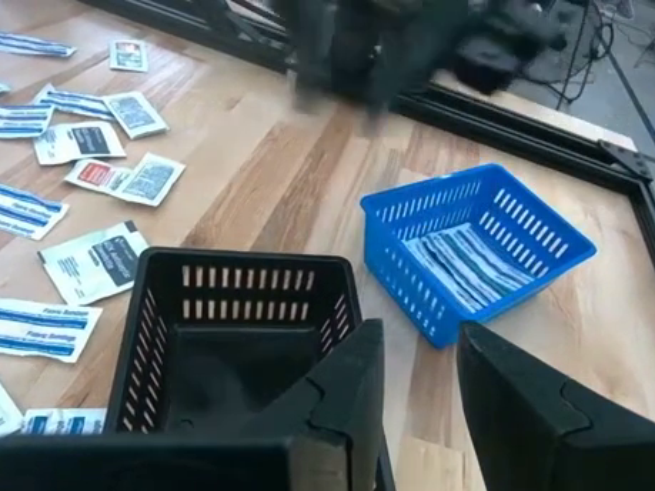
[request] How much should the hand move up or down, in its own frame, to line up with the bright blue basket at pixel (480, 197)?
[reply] For the arm to point straight at the bright blue basket at pixel (480, 197), its up/down shift in the gripper's own frame is 1.5 inches down.
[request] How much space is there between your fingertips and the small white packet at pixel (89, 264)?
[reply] The small white packet at pixel (89, 264) lies roughly 10.3 inches from the fingertips.
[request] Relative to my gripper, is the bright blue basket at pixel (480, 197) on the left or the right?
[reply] The bright blue basket is positioned to the gripper's right.
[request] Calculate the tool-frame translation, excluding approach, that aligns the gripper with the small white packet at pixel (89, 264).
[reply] In gripper coordinates, pointing the fingers straight at the small white packet at pixel (89, 264) calls for a shift of 7.5 inches left and 1.9 inches down.
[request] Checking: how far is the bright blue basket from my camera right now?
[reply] The bright blue basket sits 16.2 inches from the camera.
